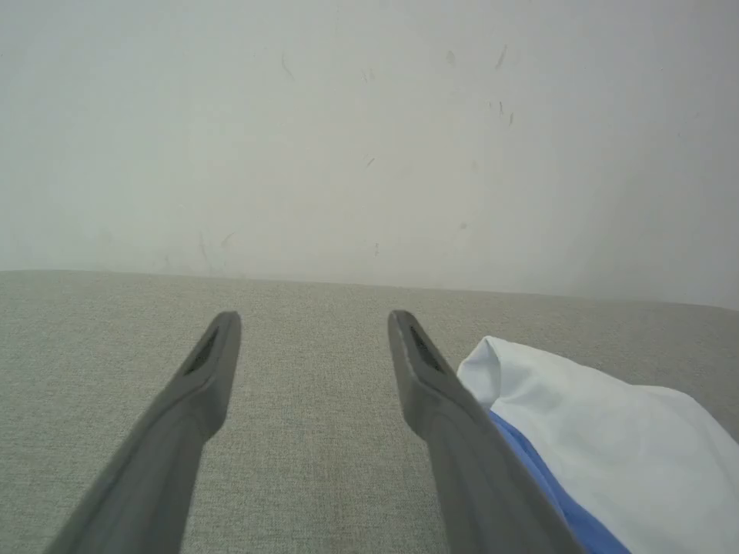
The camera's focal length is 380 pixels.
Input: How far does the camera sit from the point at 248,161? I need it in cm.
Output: Close to 50.3 cm.
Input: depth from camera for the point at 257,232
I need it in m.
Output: About 0.556 m from the camera.
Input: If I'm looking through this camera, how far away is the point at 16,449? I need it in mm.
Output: Approximately 192 mm.
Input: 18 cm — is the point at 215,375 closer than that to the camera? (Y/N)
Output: Y
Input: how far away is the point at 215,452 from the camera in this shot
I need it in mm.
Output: It's about 211 mm away.
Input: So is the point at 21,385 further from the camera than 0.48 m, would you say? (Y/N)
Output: N
